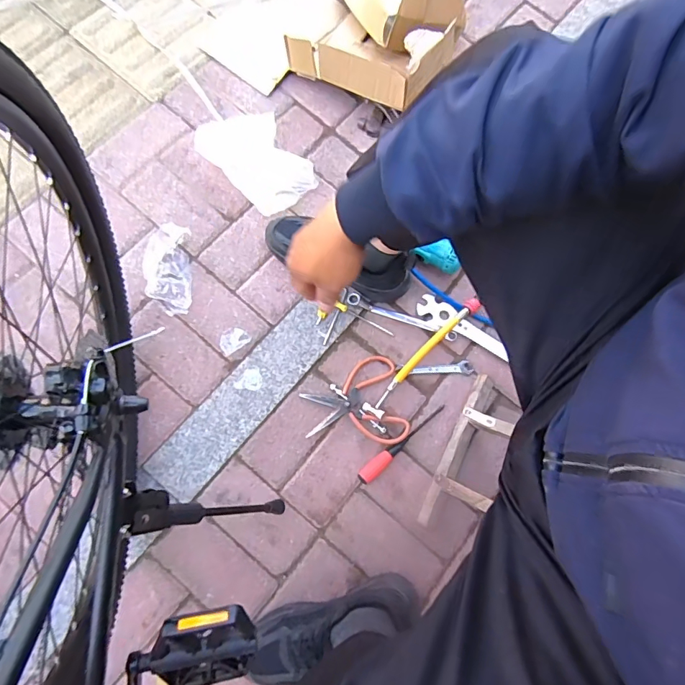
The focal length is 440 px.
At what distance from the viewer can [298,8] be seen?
0.940 meters

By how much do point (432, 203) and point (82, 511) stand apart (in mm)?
378

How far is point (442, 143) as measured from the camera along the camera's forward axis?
1.099ft

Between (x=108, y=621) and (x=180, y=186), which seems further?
(x=180, y=186)

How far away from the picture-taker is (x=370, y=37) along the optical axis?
907 mm

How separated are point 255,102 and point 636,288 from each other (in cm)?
78.8

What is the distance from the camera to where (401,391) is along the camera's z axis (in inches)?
32.11

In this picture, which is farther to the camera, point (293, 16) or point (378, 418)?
point (293, 16)

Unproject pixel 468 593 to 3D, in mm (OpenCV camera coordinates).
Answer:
(116, 232, 408)

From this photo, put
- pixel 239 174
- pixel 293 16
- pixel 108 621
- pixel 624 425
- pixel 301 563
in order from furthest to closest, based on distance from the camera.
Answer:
pixel 293 16 > pixel 239 174 > pixel 301 563 > pixel 108 621 > pixel 624 425

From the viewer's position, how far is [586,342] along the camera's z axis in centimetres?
42.8

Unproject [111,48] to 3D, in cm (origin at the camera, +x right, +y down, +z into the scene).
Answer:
(-45.2, -57.5, 86.6)

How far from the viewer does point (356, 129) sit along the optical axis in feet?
2.971

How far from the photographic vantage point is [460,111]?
0.328 metres

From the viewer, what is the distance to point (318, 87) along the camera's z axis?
2.966 ft

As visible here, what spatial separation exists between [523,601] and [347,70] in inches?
34.15

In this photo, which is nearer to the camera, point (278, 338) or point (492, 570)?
point (492, 570)

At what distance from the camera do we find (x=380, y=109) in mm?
899

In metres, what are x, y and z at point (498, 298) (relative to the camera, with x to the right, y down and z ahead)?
(0.167, -0.047, 0.474)

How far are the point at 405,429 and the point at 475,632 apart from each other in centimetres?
43.0

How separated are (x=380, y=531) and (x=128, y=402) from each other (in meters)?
0.493

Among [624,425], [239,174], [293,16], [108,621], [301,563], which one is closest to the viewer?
[624,425]

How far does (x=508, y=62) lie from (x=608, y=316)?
0.788 feet
